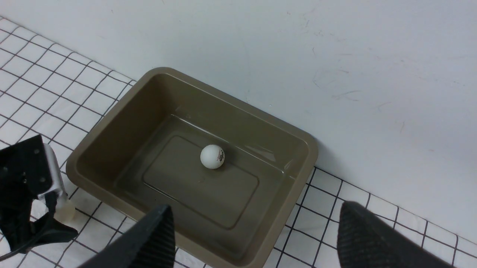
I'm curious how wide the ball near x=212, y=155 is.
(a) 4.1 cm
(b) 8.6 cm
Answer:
(a) 4.1 cm
